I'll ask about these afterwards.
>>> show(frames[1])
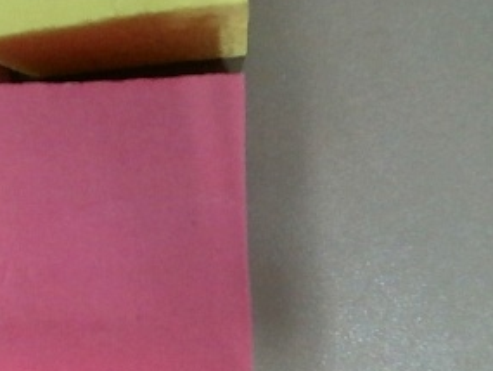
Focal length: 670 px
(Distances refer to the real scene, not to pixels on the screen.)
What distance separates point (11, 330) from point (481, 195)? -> 12.6 centimetres
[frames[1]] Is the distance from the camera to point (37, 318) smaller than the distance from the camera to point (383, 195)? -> Yes
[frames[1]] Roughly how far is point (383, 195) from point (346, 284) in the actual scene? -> 2.6 centimetres
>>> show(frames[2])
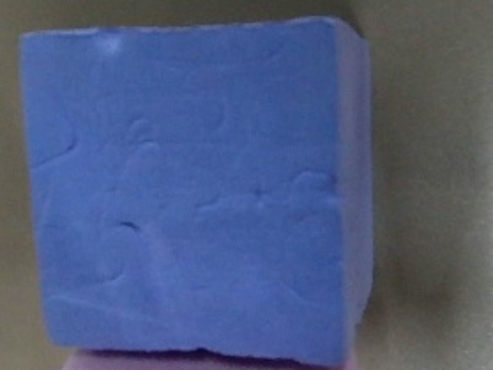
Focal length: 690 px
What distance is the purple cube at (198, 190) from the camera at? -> 11.7 centimetres
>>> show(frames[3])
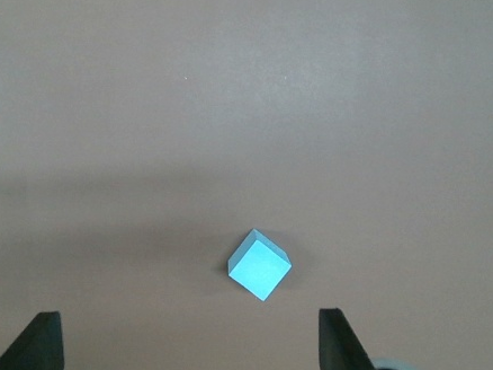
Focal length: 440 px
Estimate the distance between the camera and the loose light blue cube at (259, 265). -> 57.3 centimetres
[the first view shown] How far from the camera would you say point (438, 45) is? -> 18.5 centimetres
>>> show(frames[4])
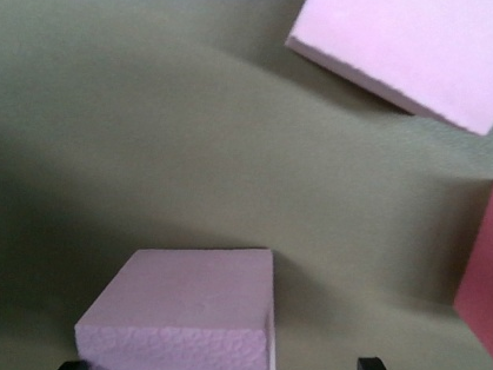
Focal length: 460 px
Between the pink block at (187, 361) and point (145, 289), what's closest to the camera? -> The pink block at (187, 361)
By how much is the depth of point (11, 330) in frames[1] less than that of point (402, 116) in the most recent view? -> 5.1 centimetres
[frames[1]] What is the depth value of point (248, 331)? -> 12.7 centimetres
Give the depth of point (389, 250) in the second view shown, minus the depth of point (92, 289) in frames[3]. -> -45.5 centimetres
